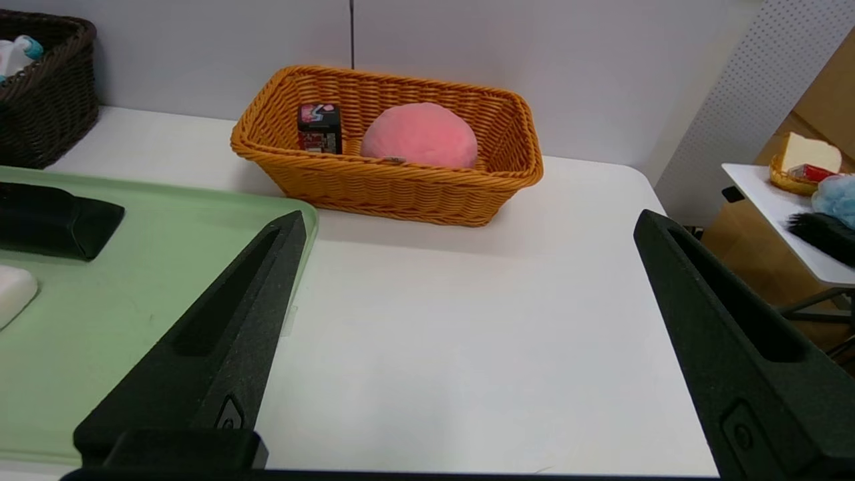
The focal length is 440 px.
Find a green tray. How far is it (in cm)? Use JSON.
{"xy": [111, 301], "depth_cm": 35.1}
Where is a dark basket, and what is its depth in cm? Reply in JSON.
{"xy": [49, 101], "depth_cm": 44.7}
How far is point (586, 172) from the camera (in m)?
0.575
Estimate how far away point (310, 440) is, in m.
0.290
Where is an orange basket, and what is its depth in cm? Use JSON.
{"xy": [349, 182], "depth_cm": 41.0}
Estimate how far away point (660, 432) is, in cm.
31.9
